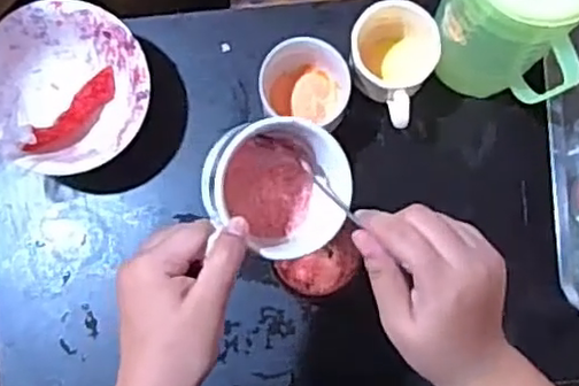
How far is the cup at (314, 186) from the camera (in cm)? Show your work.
Opposite edges: (201, 188), (353, 188)
True size ~ 9.9 cm
Apparent size = 353 - 201 = 152 px
Focal length ~ 720 px
Distance = focal length * true size / apparent size = 720 * 9.9 / 152 = 46.9 cm
